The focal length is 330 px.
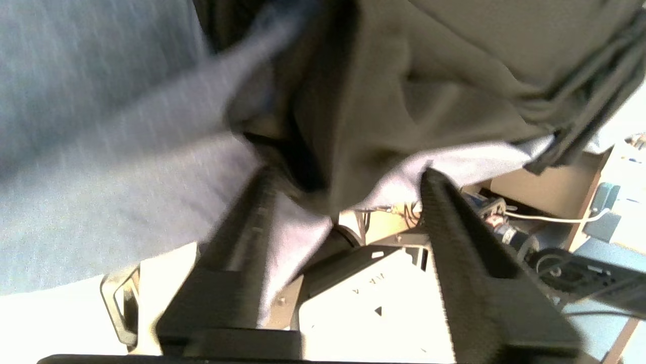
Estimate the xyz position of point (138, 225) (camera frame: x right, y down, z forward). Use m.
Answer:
(-0.088, 0.019, 0.159)

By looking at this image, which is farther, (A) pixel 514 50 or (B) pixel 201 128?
(A) pixel 514 50

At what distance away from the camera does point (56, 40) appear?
0.108m

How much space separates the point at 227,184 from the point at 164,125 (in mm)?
41

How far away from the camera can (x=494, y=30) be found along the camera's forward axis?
0.788 feet

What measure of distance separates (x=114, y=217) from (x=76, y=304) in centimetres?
46.0

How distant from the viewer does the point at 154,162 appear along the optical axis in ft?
0.461

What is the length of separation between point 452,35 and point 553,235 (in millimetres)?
1315

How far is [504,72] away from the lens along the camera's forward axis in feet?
0.859

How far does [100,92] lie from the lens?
12.0cm

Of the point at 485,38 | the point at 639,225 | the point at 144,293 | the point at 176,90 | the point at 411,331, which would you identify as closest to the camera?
the point at 176,90

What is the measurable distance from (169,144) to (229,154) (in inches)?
1.05

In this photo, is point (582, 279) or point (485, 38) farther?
point (582, 279)

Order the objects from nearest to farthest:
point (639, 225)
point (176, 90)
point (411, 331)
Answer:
point (176, 90)
point (411, 331)
point (639, 225)

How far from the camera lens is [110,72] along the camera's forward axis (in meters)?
0.118

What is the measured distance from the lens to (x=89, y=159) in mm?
127

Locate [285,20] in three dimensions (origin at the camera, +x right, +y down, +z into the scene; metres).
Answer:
(-0.013, -0.063, 0.124)

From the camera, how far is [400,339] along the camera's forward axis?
14.94 inches

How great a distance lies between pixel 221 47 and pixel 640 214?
5.004 ft

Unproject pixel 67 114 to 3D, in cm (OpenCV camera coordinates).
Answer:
(-9.1, -2.6, 11.8)

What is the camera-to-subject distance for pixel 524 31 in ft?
0.880

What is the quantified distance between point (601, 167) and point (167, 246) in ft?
4.339

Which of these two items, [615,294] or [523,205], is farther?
[523,205]
